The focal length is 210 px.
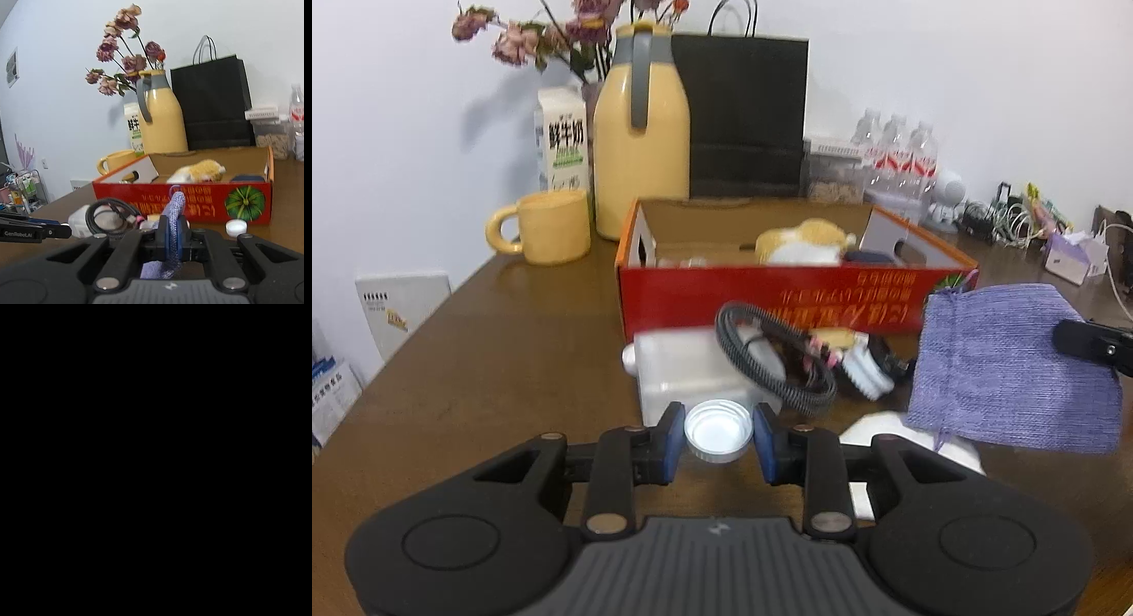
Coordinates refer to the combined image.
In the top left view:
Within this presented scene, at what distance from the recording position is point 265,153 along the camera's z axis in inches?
17.35

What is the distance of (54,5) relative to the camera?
117.7 cm

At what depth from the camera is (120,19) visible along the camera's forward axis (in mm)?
529

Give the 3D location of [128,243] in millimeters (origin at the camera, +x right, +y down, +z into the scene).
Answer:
(-10, 38, 83)

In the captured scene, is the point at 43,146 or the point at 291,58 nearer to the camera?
the point at 291,58

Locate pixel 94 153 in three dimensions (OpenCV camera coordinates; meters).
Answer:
(-0.335, 0.002, 1.223)

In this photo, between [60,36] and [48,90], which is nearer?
[60,36]

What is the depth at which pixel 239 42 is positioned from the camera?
0.638 meters

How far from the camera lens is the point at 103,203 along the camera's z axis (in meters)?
0.327

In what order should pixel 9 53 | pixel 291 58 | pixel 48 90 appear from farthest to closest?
pixel 9 53 → pixel 48 90 → pixel 291 58

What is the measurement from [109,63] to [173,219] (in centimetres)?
103.4

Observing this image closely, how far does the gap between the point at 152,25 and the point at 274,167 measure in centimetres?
73.6

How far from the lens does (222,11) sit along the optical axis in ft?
2.081

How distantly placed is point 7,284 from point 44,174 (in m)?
1.919

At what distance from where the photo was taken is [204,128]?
0.682 metres

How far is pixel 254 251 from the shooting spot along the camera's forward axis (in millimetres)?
69

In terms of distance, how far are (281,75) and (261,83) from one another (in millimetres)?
80
